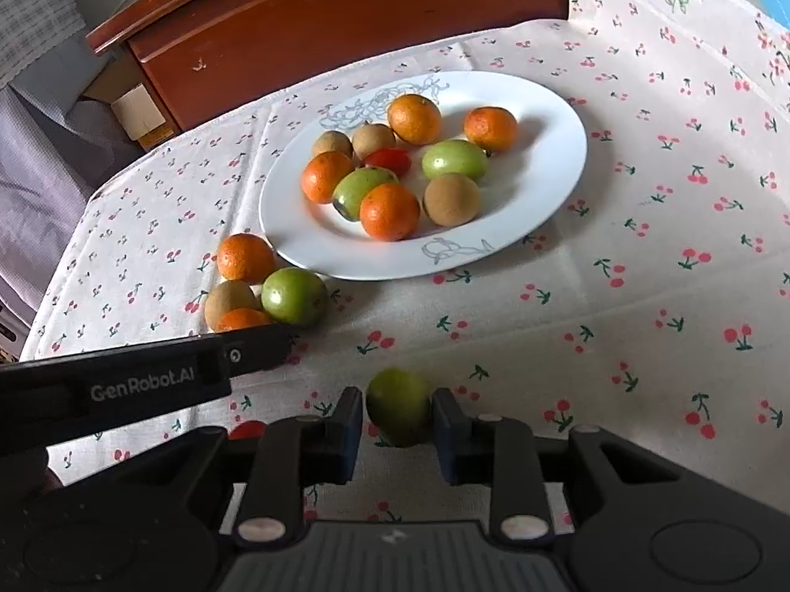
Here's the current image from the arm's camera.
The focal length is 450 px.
### If you ran a tape measure from the lens to each object, which of the orange fruit at (390, 208) or the green fruit at (396, 394) would give the larger reading?
The orange fruit

### Which would a lidar pulse from the camera bounce back from sooner: the orange fruit at (390, 208) or the green fruit at (396, 394)?
The green fruit

### To centre the white plate at (526, 183) by trimming the frame, which side should I trim, right or left?
Left

